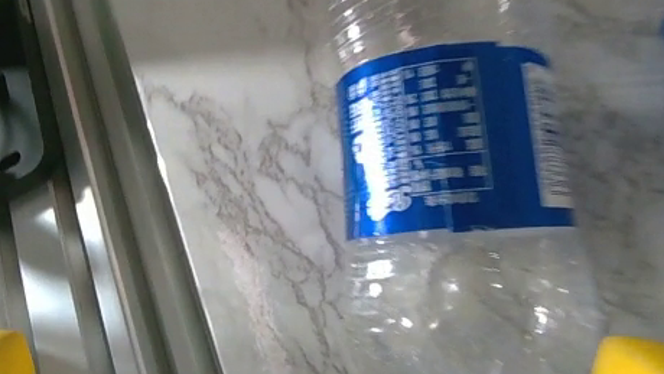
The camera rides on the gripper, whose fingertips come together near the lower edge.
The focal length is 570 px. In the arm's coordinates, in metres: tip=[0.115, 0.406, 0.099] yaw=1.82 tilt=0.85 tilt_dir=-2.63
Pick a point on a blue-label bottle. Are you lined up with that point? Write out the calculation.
Blue-label bottle: pixel (455, 162)
Going straight down, the gripper lands at: (360, 365)
Error right in the picture ≈ 0.025 m
Error up in the picture ≈ 0.040 m
Picture right, in the arm's axes = (cos(yaw), sin(yaw)) = (cos(1.82), sin(1.82)) = (-0.247, 0.969)
Picture up, in the arm's axes = (-sin(yaw), cos(yaw)) = (-0.969, -0.247)
Move = error right · picture right + error up · picture up = 0.025 · (-0.247, 0.969) + 0.040 · (-0.969, -0.247) = (-0.045, 0.014) m
Target = tip + move = (0.115, 0.406) + (-0.045, 0.014) = (0.070, 0.420) m
Distance to move = √((-0.045)² + 0.014²) = 0.047 m
Lined up (within 0.02 m)? 0.047 ≥ 0.02, so no
